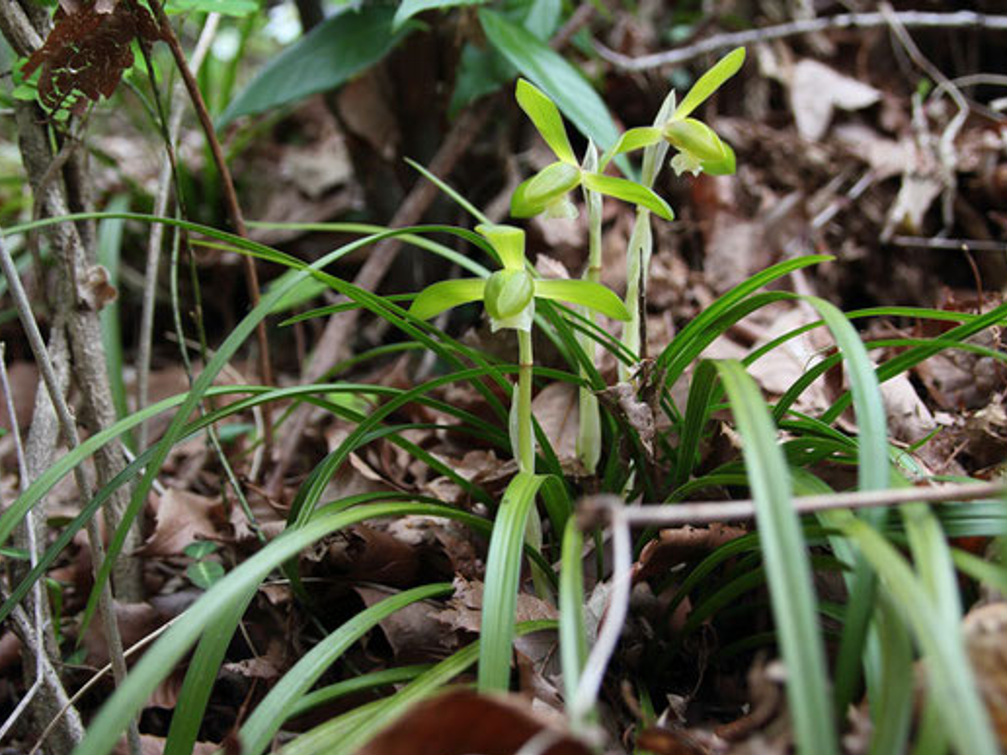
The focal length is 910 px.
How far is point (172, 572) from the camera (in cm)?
41.1
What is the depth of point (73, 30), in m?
0.308
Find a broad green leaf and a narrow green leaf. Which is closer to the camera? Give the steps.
Broad green leaf: pixel (553, 77), depth ≈ 42.5 cm
Narrow green leaf: pixel (504, 580), depth ≈ 24.3 cm
Comparison: 24.3 < 42.5
Closer to the camera: narrow green leaf
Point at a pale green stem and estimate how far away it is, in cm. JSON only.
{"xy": [643, 248], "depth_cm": 31.7}
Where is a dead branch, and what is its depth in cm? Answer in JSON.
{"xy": [828, 24], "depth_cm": 58.3}
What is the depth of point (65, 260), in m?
0.349
